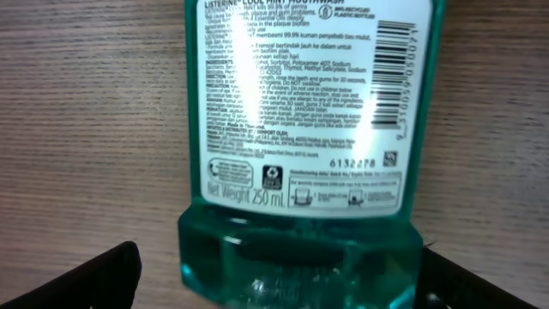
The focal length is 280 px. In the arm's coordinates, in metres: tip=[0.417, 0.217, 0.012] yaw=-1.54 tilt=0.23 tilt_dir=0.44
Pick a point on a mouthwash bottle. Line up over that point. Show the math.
Mouthwash bottle: pixel (311, 69)
Going straight down, the gripper lands at: (271, 256)
Error right in the image ≈ 0.011 m
Error up in the image ≈ 0.060 m
Image right, in the arm's axes = (cos(yaw), sin(yaw)) = (cos(-1.54), sin(-1.54)) = (0.031, -1.000)
Image up, in the arm's axes = (-sin(yaw), cos(yaw)) = (1.000, 0.031)
Move = error right · image right + error up · image up = 0.011 · (0.031, -1.000) + 0.060 · (1.000, 0.031) = (0.060, -0.009) m
New position = tip + move = (0.417, 0.217) + (0.060, -0.009) = (0.477, 0.208) m
Distance to move = √(0.060² + (-0.009)²) = 0.061 m
Lined up already (within 0.02 m)? 0.061 ≥ 0.02, so no
